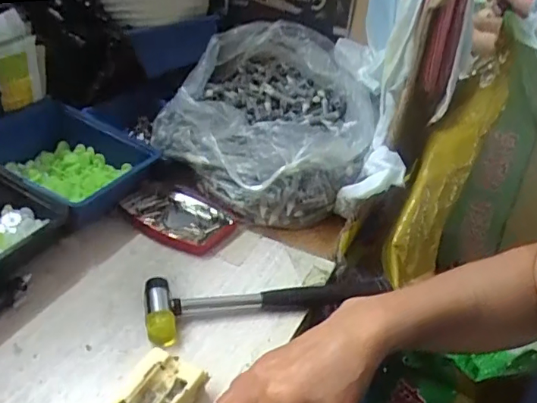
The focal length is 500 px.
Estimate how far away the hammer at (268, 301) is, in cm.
46.5
